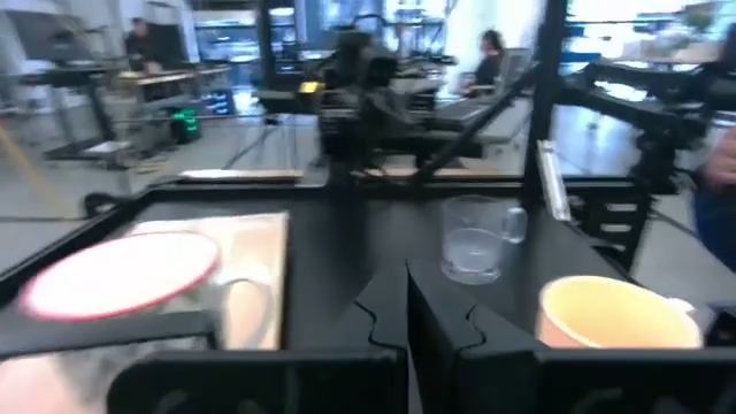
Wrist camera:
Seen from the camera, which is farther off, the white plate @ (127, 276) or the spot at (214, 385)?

the white plate @ (127, 276)

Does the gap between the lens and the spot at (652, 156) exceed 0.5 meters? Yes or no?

yes

